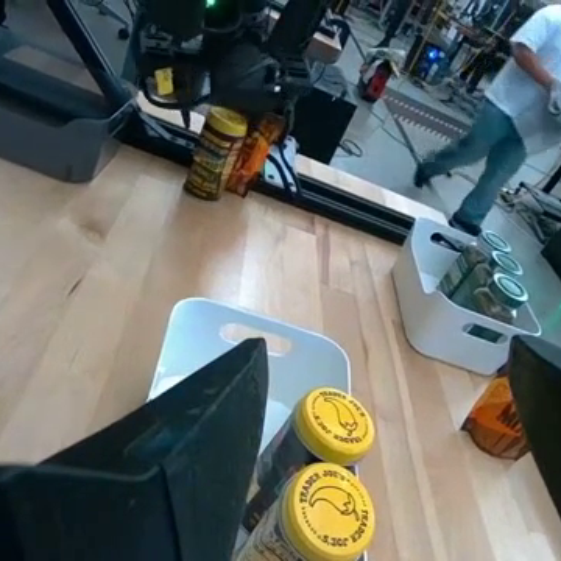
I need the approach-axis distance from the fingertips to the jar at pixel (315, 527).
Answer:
0.087 metres
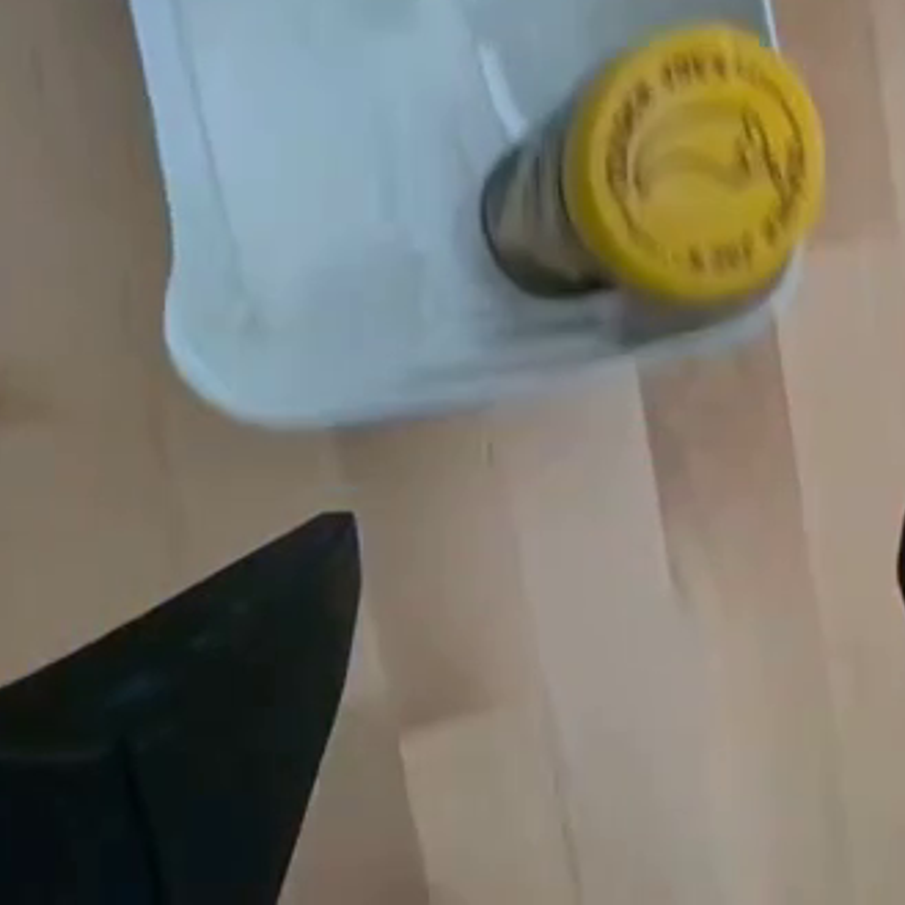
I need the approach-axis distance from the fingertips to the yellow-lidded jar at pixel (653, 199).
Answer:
0.064 metres
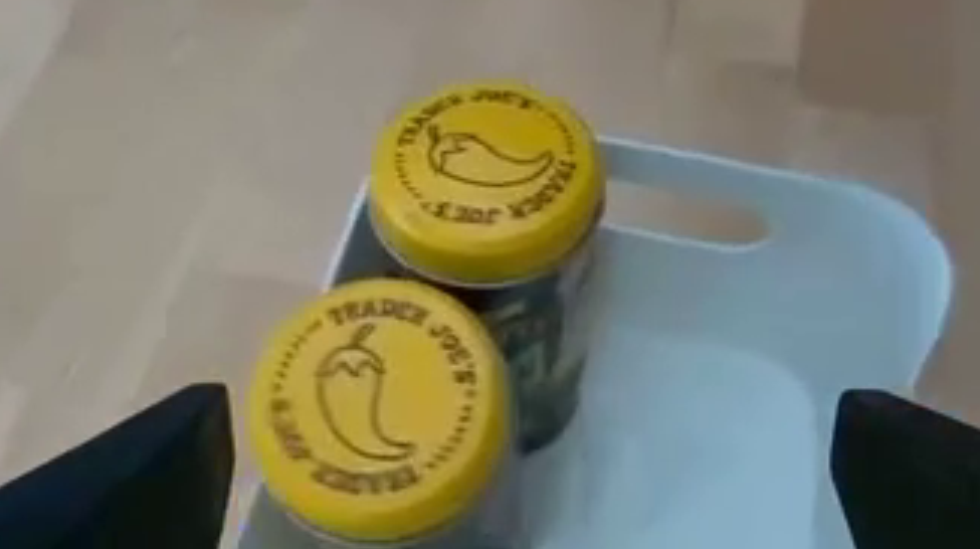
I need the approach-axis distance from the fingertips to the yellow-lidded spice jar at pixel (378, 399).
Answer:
0.060 metres
